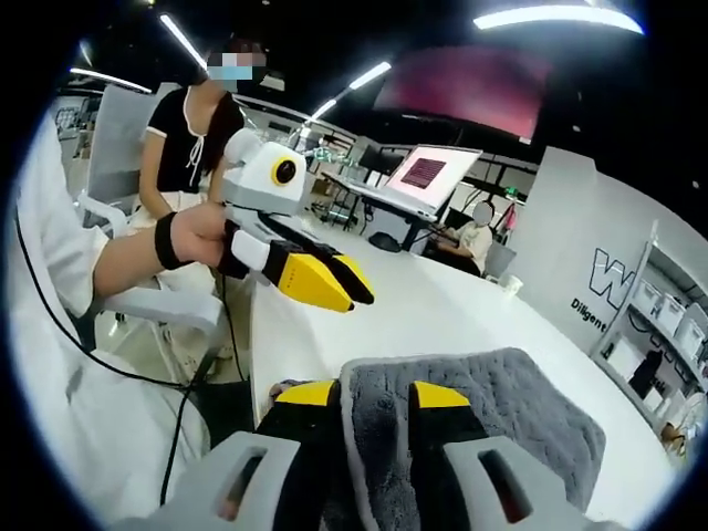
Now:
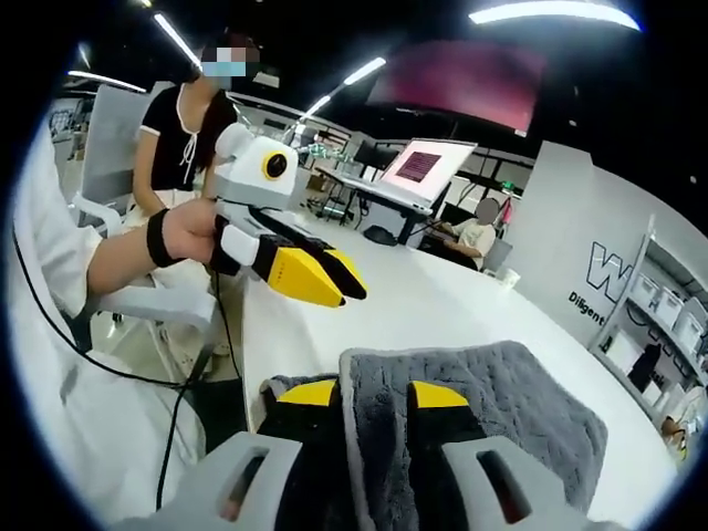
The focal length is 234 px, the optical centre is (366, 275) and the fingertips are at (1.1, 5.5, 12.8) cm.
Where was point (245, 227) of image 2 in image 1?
[255, 232]
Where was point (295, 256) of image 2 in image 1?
[306, 261]
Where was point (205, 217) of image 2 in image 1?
[214, 221]
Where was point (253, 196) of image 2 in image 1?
[263, 201]
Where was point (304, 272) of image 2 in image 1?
[314, 278]
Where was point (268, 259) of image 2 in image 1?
[278, 264]
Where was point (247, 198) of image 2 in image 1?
[256, 203]
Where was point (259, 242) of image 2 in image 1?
[270, 248]
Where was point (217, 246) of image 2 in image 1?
[227, 250]
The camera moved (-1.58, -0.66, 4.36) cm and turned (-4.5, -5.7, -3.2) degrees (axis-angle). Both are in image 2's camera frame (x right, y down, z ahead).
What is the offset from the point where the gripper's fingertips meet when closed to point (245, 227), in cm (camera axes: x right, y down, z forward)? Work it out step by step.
Same point in image 1: (255, 232)
Lens distortion: too large to triangulate
Depth by eye ≈ 14.4 cm
Right of the camera ≈ -8.4 cm
Down from the camera ≈ -3.3 cm
Offset = (right, down, depth) - fingertips = (-8.4, -3.3, 14.4) - (1.1, 5.5, 12.8) = (-9.5, -8.8, 1.6) cm
Between the fingers? no
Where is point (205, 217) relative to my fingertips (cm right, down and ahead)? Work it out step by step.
Same point in image 1: (214, 221)
Lens distortion: too large to triangulate
Depth by eye ≈ 15.7 cm
Right of the camera ≈ -13.4 cm
Down from the camera ≈ -4.9 cm
Offset = (right, down, depth) - fingertips = (-13.4, -4.9, 15.7) - (1.1, 5.5, 12.8) = (-14.5, -10.4, 2.9) cm
Between the fingers? no
